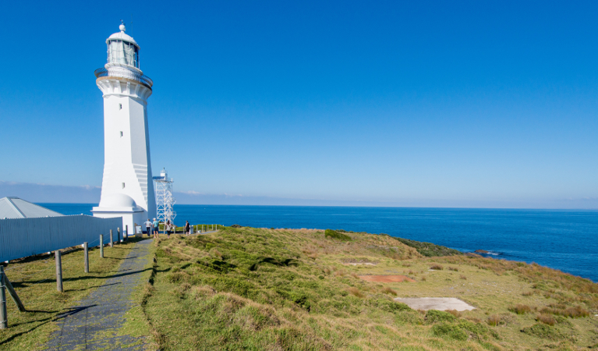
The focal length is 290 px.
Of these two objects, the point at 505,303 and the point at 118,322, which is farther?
the point at 505,303

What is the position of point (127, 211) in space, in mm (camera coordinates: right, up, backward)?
(-13798, -2916, -23438)

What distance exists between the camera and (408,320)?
11.3 meters

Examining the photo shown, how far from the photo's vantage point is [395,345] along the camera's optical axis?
822 centimetres

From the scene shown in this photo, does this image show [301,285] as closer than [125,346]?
No

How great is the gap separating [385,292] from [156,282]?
11453 millimetres

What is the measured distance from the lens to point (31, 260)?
12.7 m

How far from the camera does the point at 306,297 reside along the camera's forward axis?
12.0m

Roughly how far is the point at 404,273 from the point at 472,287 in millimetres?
4470

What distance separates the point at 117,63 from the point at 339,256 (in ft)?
85.6

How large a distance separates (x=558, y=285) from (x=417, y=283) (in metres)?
9.29

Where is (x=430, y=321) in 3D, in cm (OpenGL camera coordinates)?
(510, -566, -1127)

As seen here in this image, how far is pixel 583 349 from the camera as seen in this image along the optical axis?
9.59 meters

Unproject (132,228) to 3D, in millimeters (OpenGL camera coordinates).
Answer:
(-13680, -4399, -24000)

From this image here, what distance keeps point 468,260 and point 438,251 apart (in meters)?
15.9

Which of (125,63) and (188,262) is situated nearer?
(188,262)

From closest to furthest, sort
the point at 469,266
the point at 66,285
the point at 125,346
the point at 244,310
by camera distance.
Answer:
the point at 125,346 < the point at 244,310 < the point at 66,285 < the point at 469,266

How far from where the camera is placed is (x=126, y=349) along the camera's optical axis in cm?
489

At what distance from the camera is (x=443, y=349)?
8.69m

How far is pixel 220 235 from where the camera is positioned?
25.5 m

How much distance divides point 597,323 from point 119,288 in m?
18.7

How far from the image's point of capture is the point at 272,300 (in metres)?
10.4

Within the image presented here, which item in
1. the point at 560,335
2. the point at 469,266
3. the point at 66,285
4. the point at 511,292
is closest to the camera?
the point at 66,285
